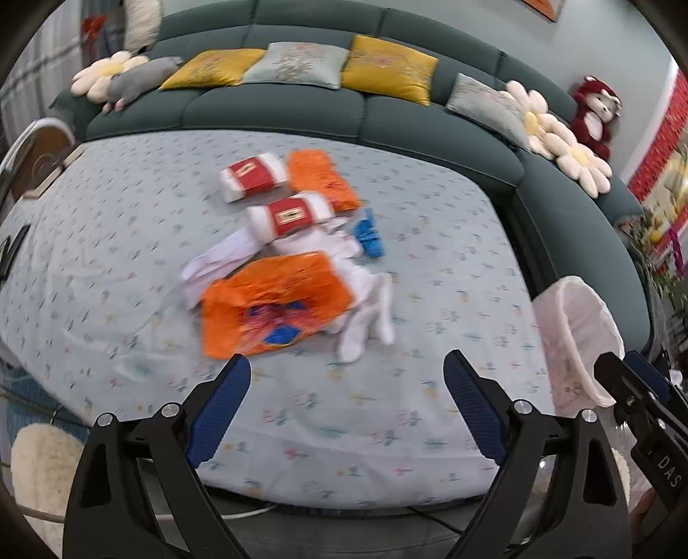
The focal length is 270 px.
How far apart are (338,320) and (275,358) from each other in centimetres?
7.1

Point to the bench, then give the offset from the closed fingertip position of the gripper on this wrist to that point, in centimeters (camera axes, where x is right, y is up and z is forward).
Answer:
[430,241], offset (12.4, 9.0, 23.8)

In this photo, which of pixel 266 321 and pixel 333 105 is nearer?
pixel 266 321

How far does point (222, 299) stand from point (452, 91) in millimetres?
1443

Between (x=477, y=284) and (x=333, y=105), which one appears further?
(x=333, y=105)

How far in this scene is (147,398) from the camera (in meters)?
0.180

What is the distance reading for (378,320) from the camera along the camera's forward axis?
26.6 cm

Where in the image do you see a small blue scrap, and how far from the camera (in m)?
[367,236], 0.328 m

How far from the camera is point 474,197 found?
48.1 centimetres

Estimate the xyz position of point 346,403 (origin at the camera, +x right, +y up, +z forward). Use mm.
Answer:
(1, -113, 221)

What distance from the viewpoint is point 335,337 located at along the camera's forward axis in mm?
259

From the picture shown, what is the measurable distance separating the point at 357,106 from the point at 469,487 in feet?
3.560

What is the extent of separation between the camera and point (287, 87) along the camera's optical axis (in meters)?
0.832

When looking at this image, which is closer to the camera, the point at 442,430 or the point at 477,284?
the point at 442,430

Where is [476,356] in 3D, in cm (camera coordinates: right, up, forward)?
(15.2, -8.9, 27.1)

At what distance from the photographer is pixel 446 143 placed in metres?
0.838

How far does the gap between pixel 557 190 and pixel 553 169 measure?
0.286 meters

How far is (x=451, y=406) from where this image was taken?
0.232m

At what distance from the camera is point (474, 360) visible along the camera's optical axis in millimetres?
267
